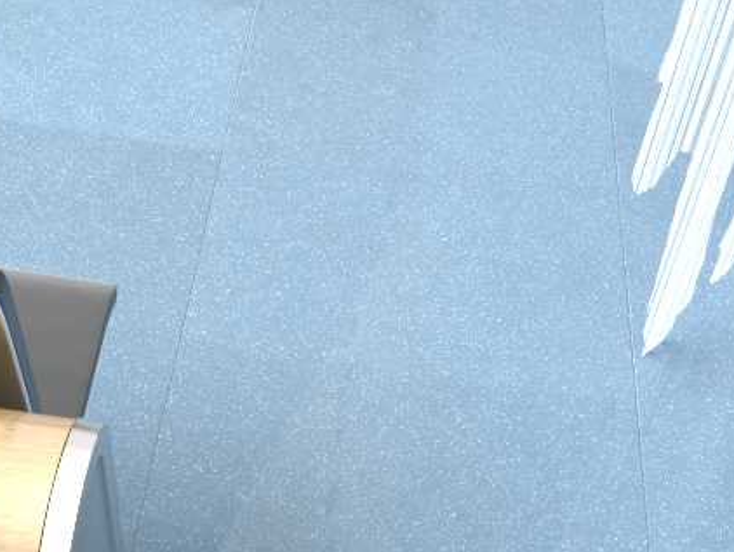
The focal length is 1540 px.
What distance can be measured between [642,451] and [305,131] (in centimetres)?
92

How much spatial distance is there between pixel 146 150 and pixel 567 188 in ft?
2.54

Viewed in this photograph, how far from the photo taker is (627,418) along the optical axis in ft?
8.02

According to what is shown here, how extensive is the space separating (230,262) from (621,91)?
0.99 metres

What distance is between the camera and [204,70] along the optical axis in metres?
2.99

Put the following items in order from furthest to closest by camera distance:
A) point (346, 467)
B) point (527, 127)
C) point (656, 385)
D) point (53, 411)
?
point (527, 127)
point (656, 385)
point (346, 467)
point (53, 411)

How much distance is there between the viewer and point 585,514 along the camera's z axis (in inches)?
90.0

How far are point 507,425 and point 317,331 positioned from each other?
0.35 meters

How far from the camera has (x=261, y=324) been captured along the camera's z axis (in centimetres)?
250

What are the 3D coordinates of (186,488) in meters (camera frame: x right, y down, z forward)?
(-0.26, 0.31, 2.22)

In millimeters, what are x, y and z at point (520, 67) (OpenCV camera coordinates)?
(315, -426, 3151)

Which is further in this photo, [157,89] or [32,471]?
[157,89]

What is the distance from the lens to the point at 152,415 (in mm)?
2321

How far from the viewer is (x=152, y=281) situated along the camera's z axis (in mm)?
2537

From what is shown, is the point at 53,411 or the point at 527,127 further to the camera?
the point at 527,127

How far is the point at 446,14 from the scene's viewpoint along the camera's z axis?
10.7ft

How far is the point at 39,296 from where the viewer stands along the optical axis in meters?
1.89

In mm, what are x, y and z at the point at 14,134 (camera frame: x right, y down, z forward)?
(-625, -250, 2769)

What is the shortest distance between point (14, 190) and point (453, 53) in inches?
38.2

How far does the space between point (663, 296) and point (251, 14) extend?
114cm

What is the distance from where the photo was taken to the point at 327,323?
252 cm

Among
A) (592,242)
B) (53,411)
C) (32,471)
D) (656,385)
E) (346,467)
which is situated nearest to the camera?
(32,471)

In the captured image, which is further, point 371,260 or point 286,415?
point 371,260
